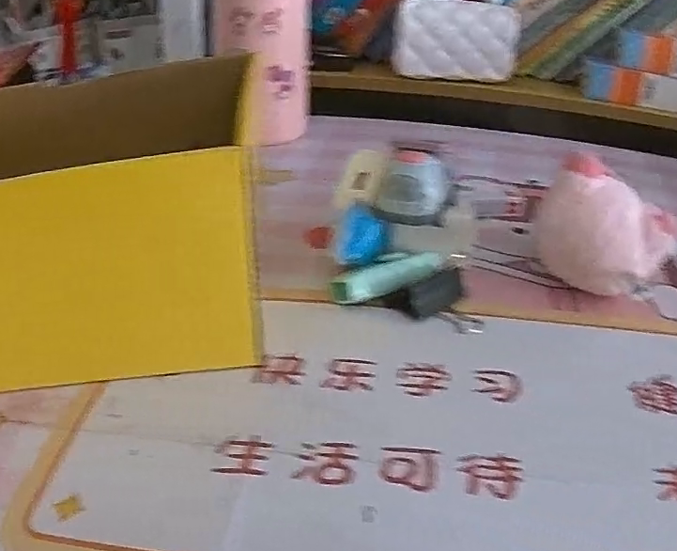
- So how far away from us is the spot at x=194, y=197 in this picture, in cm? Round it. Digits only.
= 31
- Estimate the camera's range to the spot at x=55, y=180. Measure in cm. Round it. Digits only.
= 29
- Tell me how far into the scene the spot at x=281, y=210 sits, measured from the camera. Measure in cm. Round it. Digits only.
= 53
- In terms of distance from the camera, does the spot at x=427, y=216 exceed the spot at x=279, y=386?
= yes
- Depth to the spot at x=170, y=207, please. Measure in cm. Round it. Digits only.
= 31
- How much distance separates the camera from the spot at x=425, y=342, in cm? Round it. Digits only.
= 38
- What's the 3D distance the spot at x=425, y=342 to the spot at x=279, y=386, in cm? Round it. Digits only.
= 8
